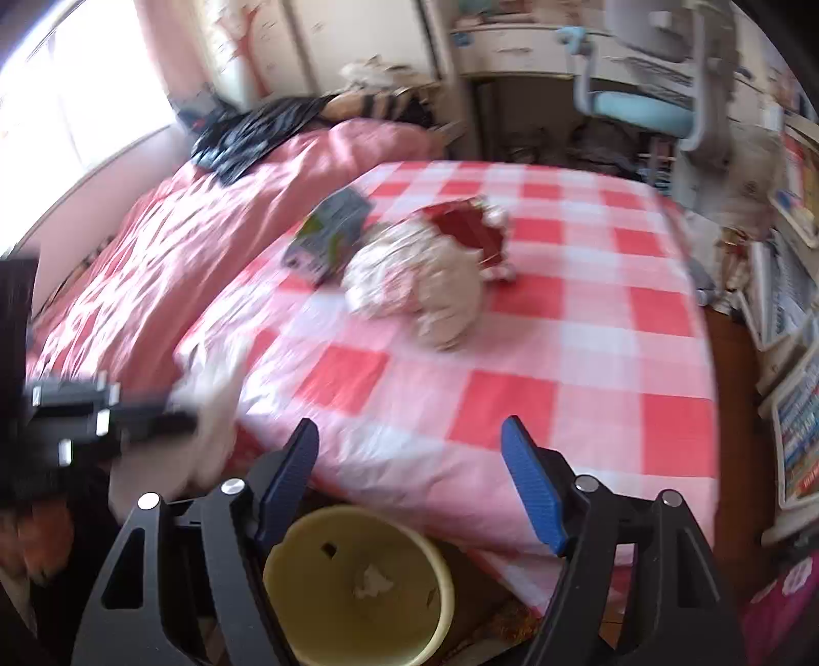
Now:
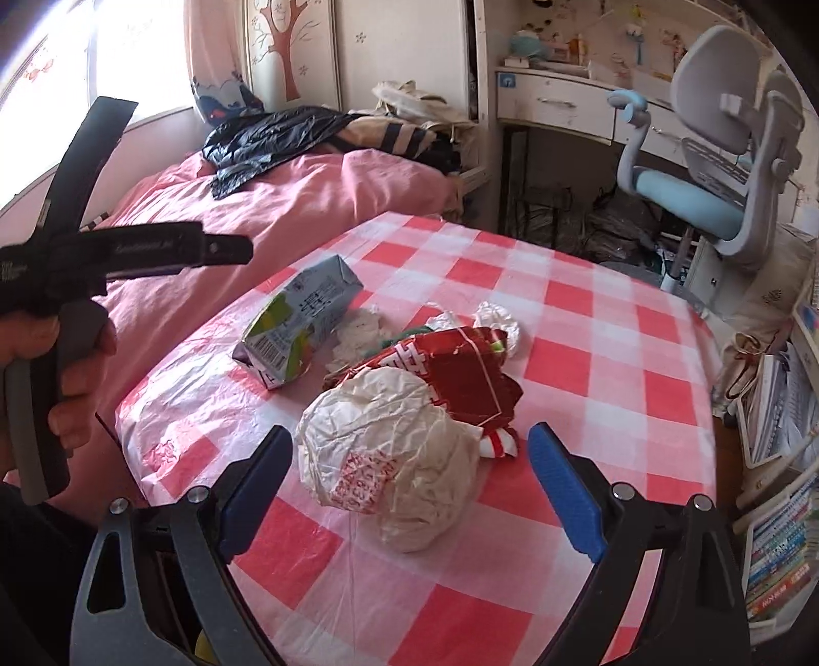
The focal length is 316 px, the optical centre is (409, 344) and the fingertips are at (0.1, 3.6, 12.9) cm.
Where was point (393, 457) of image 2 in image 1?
[419, 263]
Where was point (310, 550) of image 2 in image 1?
[366, 370]
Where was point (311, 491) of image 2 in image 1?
[362, 312]
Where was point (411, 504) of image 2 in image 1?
[437, 293]
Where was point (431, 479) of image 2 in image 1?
[448, 274]
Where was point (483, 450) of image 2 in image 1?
[488, 275]
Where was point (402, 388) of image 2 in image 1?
[416, 229]
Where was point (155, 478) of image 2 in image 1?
[223, 371]
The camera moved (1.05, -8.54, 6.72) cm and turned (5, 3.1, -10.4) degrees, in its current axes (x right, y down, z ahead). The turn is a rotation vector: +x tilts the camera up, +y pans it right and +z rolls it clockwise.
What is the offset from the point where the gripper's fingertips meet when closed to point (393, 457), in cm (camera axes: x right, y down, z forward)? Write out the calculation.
Match in image 1: (419, 263)
Lens distortion: small
Without the rotation = (419, 263) rotated by (-5, -3.1, 10.4) degrees = (414, 293)
Shift in y = 293 - 457 = -164 px
Pixels from centre = 293 - 344 = -51 px
Depth = (focal length × move down - pixels from centre × move ahead) / shift = (316 × (-8.54) - (-51) × 6.72) / (-164) = (-2698.64 - (-342.72)) / (-164) = -2355.92 / (-164) = 14.4 cm
Right of the camera ≈ -0.7 cm
Down from the camera ≈ 5.4 cm
From the fingertips = (right, down, depth) - fingertips = (-0.7, 5.4, 14.4) - (0.1, 3.6, 12.9) = (-0.8, 1.8, 1.5) cm
Would closing now pinch that exact spot? no
